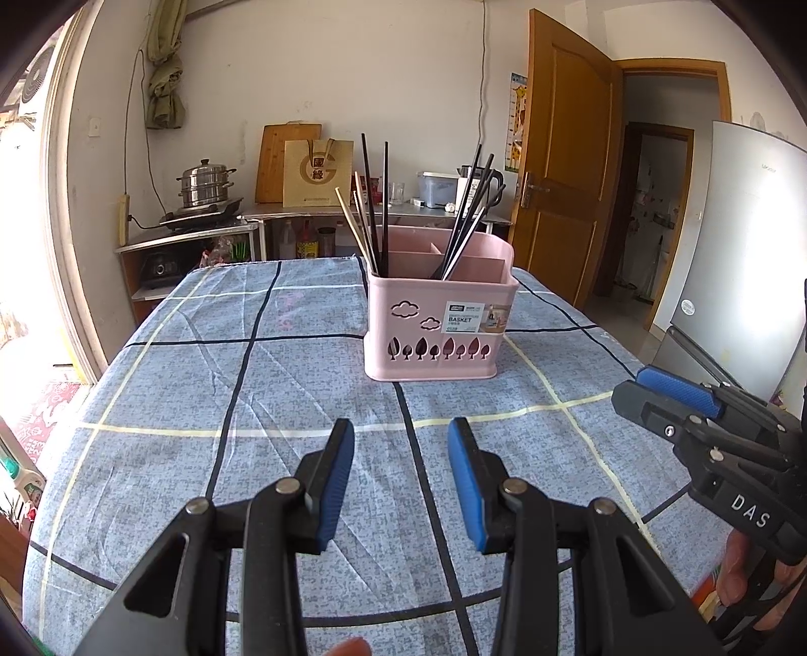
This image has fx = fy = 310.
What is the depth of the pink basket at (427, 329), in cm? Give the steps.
Real span ≈ 13.8 cm
Opposite edges: (368, 301), (509, 312)
Span in pixels = √((509 − 368)² + (312 − 301)²) = 141 px
Depth = focal length × real span ÷ span in pixels = 310 × 13.8 ÷ 141 = 30.3 cm
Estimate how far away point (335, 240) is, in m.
1.503
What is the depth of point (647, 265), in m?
2.791
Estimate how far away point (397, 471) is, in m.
0.224
